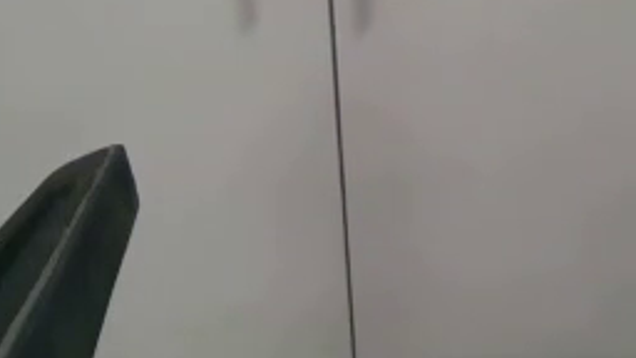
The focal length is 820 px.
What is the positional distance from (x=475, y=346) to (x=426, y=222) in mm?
160

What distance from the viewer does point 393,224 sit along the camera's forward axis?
0.697 m

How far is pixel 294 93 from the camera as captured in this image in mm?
631

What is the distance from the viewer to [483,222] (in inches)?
27.08

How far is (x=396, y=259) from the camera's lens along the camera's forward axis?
71.8cm

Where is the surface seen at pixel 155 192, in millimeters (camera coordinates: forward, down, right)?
(688, 12, -134)

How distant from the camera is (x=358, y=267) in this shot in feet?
2.386

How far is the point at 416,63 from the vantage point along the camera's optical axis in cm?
61.0

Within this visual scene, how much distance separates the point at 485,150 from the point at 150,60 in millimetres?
270

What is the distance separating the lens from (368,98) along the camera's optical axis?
0.629 meters

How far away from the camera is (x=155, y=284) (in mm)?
747

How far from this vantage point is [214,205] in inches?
27.34

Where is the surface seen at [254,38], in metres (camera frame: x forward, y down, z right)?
(0.608, -0.103, -0.046)

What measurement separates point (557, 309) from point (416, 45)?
29.9cm

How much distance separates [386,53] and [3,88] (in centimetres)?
29.4

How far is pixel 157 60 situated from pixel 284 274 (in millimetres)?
226

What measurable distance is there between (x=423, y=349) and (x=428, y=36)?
328 millimetres

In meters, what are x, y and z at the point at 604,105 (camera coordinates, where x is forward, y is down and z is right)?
(0.616, -0.057, 0.223)
